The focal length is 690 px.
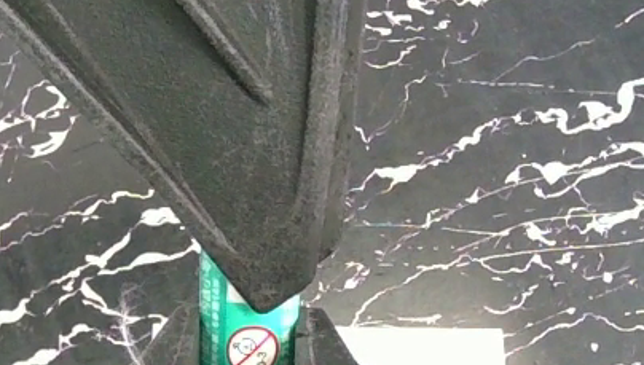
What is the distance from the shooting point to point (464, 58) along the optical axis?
0.515 metres

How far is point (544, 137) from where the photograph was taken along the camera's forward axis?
49.8 centimetres

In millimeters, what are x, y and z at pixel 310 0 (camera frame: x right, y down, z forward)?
(-2, -25, 99)

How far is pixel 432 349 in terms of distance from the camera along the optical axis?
43.0cm

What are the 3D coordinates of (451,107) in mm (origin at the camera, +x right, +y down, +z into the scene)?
(91, -52, 499)

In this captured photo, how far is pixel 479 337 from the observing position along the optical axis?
17.21 inches

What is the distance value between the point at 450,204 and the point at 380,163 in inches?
2.16

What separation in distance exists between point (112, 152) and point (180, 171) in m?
0.370

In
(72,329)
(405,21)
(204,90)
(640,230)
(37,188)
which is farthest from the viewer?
(405,21)

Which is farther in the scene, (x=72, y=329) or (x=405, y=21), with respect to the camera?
(x=405, y=21)

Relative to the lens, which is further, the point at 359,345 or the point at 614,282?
the point at 614,282

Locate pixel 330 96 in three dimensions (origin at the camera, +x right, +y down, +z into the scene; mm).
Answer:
(1, -12, 103)

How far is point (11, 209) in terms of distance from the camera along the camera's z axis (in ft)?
1.421

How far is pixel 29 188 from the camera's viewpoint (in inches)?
17.30

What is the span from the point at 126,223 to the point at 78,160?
0.055 meters

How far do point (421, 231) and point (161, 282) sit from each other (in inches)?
6.79

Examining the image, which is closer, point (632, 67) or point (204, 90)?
point (204, 90)

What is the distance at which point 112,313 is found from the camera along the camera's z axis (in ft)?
1.366

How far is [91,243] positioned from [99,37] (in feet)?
1.171

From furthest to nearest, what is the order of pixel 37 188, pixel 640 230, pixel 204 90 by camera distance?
pixel 640 230, pixel 37 188, pixel 204 90

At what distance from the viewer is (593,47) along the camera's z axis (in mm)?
532

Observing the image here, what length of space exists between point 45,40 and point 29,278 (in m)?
0.362

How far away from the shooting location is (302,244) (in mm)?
108
